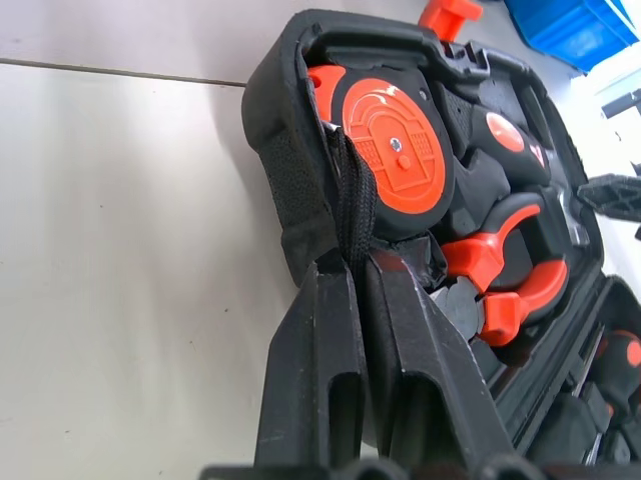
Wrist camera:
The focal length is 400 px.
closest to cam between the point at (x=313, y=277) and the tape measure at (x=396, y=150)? the point at (x=313, y=277)
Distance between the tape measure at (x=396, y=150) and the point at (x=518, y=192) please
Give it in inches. 4.0 in
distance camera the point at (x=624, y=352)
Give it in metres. 0.230 m
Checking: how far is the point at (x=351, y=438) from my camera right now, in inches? 2.4 in
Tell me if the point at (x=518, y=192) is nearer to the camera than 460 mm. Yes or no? yes
